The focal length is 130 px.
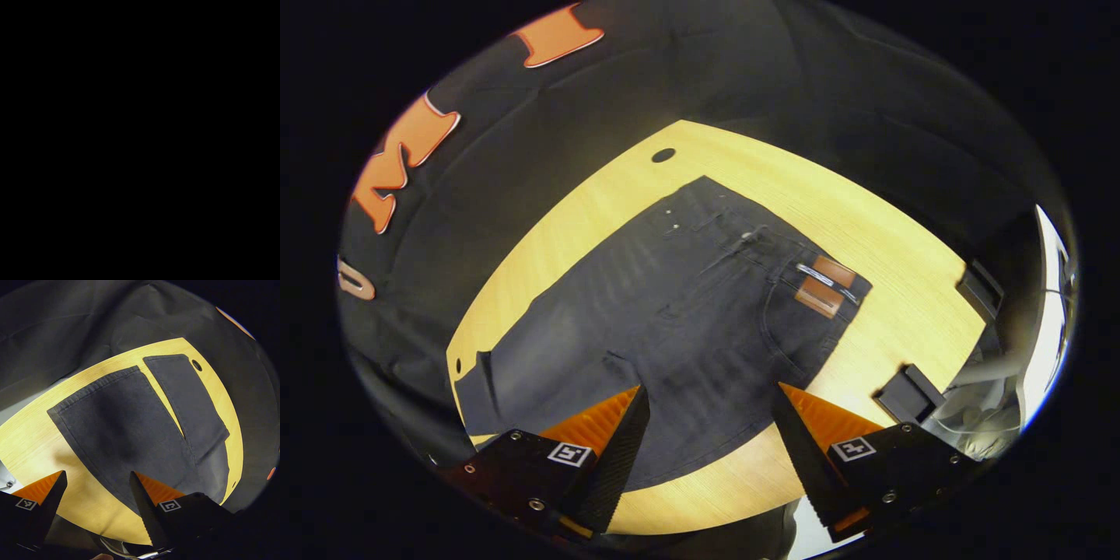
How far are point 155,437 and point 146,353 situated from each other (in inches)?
9.02

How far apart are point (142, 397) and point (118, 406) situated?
2.23 inches

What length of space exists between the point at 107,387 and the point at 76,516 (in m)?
0.310

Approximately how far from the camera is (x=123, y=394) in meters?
0.231

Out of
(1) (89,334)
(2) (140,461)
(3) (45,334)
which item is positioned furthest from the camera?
(1) (89,334)

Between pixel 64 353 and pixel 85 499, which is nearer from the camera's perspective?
pixel 85 499

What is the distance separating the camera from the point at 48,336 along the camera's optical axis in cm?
32.6

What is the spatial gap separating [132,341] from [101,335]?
192mm

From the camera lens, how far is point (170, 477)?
0.867 feet

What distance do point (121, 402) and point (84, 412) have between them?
0.235ft

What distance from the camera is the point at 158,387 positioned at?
0.905 ft

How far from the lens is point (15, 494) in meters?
0.045

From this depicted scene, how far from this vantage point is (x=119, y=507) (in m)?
0.204

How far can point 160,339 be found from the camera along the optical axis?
0.564m

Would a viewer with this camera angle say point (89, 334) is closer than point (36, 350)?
No

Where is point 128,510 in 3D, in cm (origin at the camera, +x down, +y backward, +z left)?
(22.9, -21.3, 0.4)

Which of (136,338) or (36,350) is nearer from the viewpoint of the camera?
(36,350)

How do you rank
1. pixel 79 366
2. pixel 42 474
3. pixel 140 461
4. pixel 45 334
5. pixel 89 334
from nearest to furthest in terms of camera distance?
pixel 42 474, pixel 140 461, pixel 45 334, pixel 89 334, pixel 79 366

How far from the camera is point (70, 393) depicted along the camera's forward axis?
18.5cm

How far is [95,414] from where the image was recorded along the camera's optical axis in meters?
0.201

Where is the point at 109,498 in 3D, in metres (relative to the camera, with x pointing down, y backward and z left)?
(0.176, -0.197, 0.045)

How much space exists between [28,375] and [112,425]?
0.700m

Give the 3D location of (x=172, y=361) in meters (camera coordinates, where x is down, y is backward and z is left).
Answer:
(-0.189, -0.325, -0.109)
